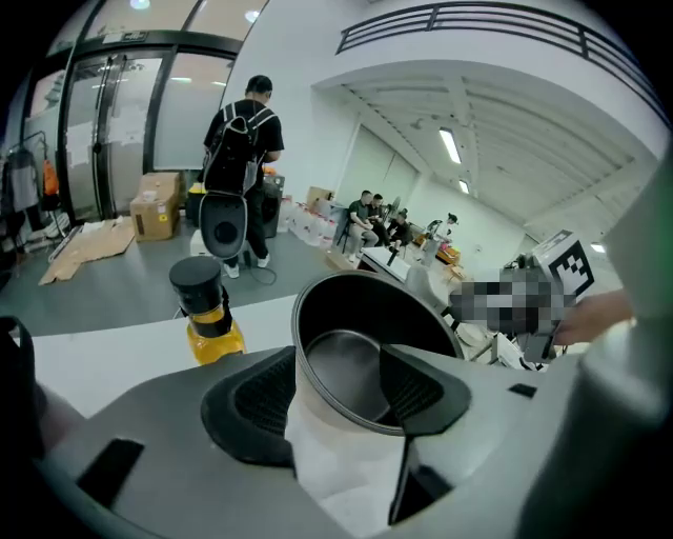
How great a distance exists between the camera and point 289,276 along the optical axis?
161.4 centimetres

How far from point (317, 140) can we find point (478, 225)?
5.296 m

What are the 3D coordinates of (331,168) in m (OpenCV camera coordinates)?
(-0.109, -1.920, 2.759)

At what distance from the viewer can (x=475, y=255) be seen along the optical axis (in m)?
4.234

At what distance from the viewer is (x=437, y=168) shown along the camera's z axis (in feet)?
13.710

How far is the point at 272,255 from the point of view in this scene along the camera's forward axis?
179.7 cm

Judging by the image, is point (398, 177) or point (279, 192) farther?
point (398, 177)

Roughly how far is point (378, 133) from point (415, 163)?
2127mm

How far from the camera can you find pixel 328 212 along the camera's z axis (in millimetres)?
2725

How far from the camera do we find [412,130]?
2560 mm

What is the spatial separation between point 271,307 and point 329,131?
3.150m

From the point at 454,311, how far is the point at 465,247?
5.979 metres

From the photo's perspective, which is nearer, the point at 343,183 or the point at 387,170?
the point at 343,183

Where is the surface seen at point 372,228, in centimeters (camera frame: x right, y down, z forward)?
(69.5, -78.3, 303.2)

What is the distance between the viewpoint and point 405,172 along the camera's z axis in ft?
14.212

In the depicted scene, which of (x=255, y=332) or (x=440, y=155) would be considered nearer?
(x=255, y=332)

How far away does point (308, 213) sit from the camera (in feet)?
7.612
